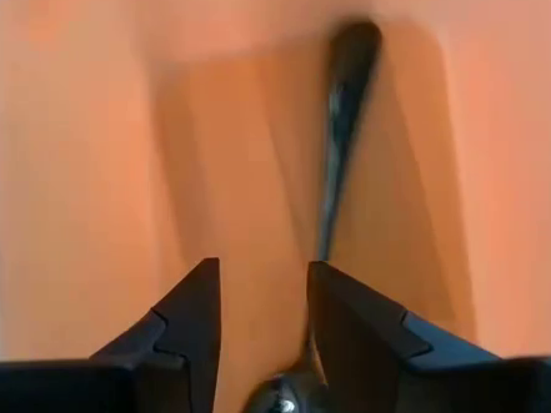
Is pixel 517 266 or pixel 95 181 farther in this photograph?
pixel 95 181

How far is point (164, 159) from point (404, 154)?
0.286 feet

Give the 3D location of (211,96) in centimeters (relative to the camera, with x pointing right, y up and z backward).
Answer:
(-2.4, 4.2, -15.1)

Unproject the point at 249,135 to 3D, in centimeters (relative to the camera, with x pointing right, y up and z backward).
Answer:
(-1.0, 2.6, -14.8)

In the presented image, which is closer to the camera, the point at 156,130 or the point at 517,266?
the point at 517,266

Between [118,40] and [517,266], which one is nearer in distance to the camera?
[517,266]

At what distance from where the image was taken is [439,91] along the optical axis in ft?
0.45

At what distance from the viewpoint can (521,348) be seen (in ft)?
0.43

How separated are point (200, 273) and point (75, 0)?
14.3 cm

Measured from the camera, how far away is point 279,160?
146 mm

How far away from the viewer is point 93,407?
0.03 metres

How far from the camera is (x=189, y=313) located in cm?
7.1

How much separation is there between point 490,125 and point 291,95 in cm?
6.4

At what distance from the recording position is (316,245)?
5.64 inches

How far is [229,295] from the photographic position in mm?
149

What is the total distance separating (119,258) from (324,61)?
109 mm

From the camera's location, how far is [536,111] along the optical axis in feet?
0.43

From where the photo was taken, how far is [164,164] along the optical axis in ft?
0.51

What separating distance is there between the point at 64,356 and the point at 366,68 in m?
0.17

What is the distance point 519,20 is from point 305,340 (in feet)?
0.41

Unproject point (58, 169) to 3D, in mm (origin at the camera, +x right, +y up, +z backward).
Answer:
(-93, 16, -164)
